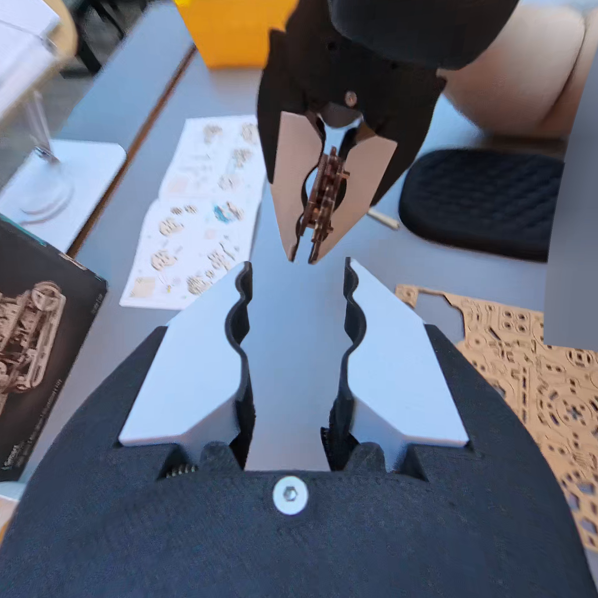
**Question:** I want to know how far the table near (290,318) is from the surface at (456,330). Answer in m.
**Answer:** about 0.16 m

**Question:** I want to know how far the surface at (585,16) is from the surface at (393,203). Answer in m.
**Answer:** about 0.23 m

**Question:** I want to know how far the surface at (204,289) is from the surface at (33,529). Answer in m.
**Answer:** about 0.29 m

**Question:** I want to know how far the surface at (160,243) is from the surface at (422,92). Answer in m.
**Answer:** about 0.31 m

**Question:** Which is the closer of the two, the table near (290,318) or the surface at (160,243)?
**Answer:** the table near (290,318)

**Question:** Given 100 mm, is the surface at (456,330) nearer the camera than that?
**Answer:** no

